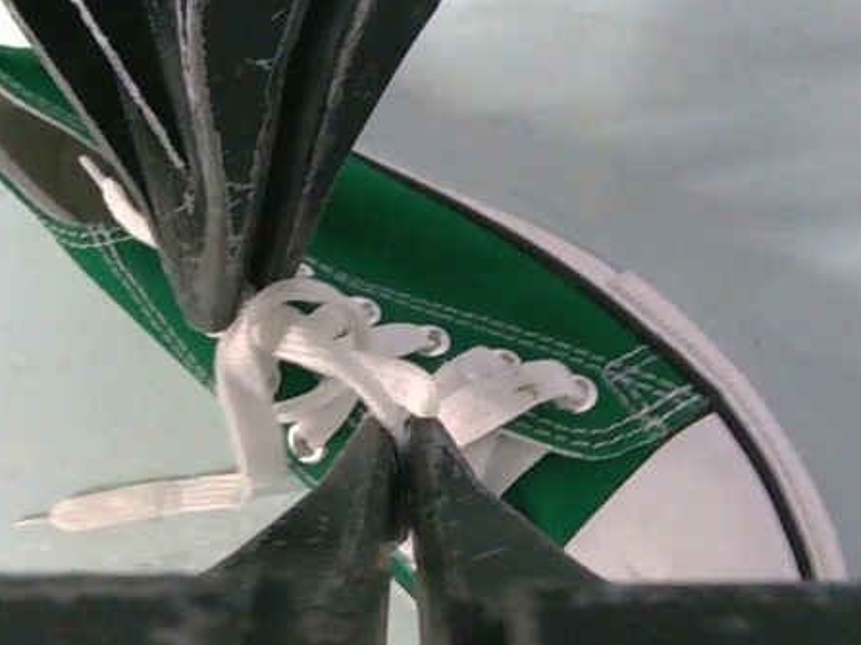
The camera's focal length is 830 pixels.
Are you pointing at the shoe at (447, 316) closely enough that the miss is under 5cm? Return JSON.
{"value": true}
What's the remaining forward stroke to the shoe at (447, 316), in cm? Return JSON.
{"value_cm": 4.5}
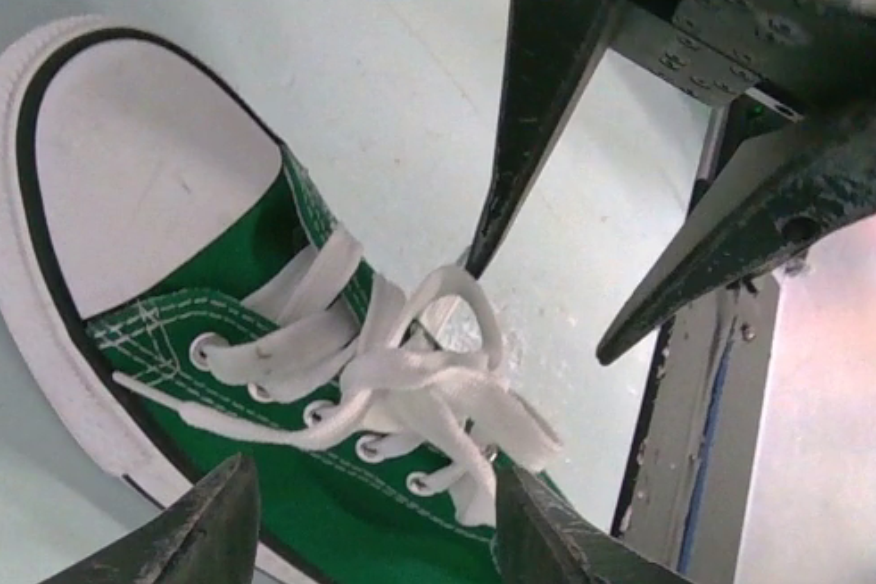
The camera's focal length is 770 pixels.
Are you pointing at the shoe at (220, 338) closely enough that the miss is under 1.8cm? Return JSON.
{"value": false}
What's the remaining forward stroke to the shoe at (220, 338), in cm? Return JSON.
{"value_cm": 4.4}
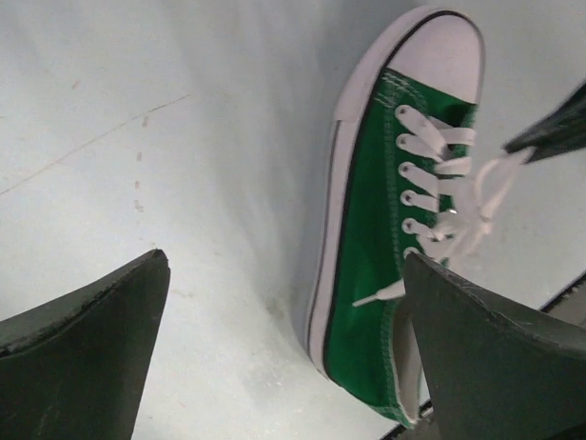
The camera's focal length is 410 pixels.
Are you pointing at the shoe at (402, 135) closely enough that the miss is under 5cm? Return JSON.
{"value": false}
What's the remaining forward stroke to the shoe at (402, 135), in cm? Return JSON.
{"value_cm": 11.1}
